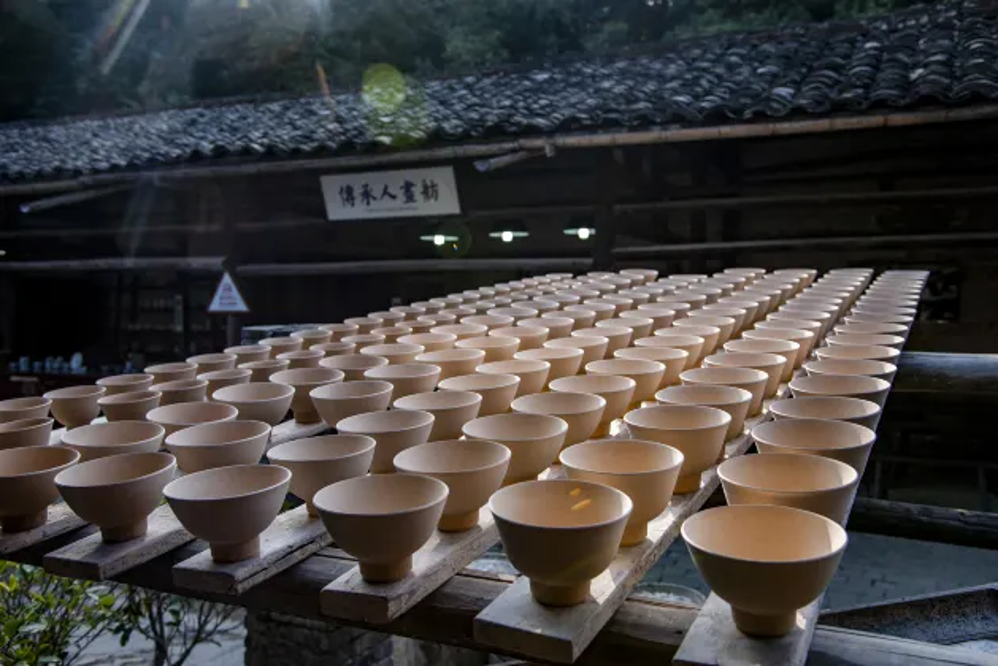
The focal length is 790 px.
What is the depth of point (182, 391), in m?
2.180
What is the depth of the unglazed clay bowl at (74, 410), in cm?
210.4
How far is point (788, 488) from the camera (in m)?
1.360
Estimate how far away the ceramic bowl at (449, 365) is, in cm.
241.0
